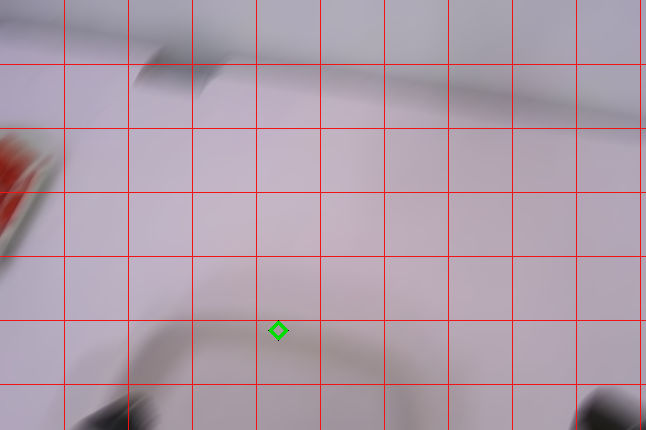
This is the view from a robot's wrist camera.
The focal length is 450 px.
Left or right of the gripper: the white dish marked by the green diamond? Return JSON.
{"value": "left"}
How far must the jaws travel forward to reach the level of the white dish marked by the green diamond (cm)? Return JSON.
{"value_cm": 17.6}
